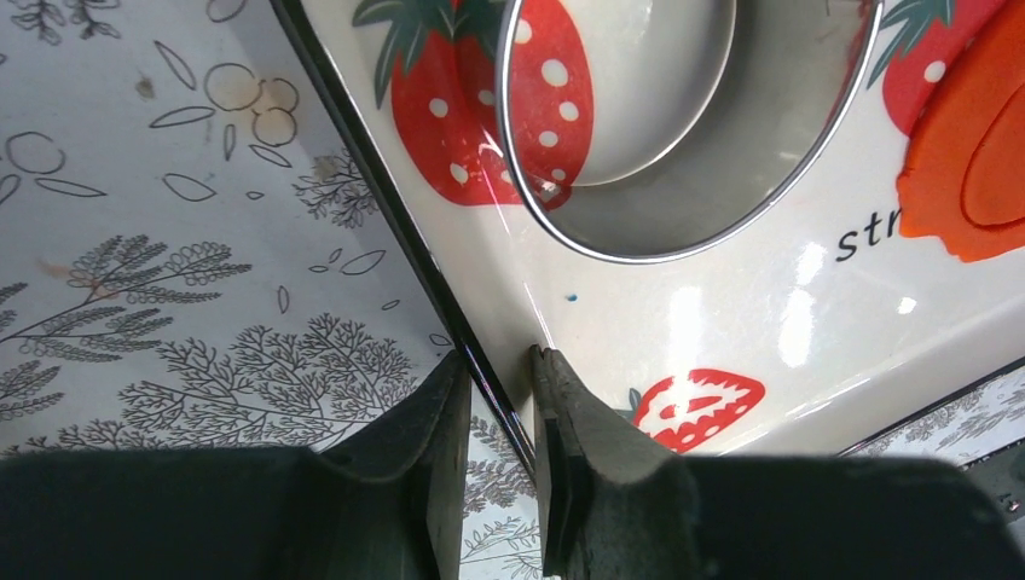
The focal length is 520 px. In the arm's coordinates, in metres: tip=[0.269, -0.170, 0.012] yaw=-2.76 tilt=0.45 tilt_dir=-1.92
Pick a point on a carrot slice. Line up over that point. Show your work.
Carrot slice: pixel (962, 175)
Where the gripper would land: (507, 360)
Offset right in the image ≈ 0.150 m
Offset up in the image ≈ 0.042 m
Image right, in the arm's axes = (cos(yaw), sin(yaw)) = (cos(-2.76), sin(-2.76)) = (-0.928, -0.372)
Image up, in the arm's axes = (-sin(yaw), cos(yaw)) = (0.372, -0.928)
Move = offset right × image right + offset up × image up = 0.150 × (-0.928, -0.372) + 0.042 × (0.372, -0.928) = (-0.124, -0.095) m
Target = tip + move = (0.269, -0.170) + (-0.124, -0.095) = (0.145, -0.265) m
Length of the move = √((-0.124)² + (-0.095)²) = 0.156 m
Lined up before moving (within 0.02 m)? 0.156 ≥ 0.02, so no
